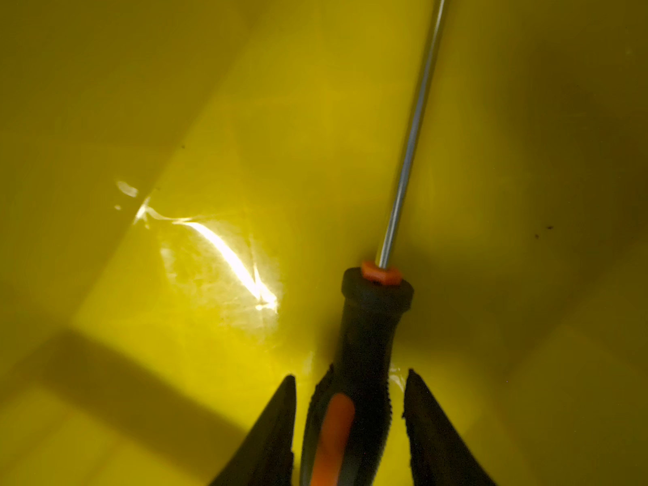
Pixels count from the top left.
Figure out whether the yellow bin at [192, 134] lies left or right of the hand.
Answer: Left!
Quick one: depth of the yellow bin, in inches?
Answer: The yellow bin sits about 3.7 in away.
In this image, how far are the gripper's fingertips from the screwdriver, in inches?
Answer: About 0.3 in from the screwdriver.
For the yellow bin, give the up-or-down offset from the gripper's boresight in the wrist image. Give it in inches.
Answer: Go 2.9 in up.
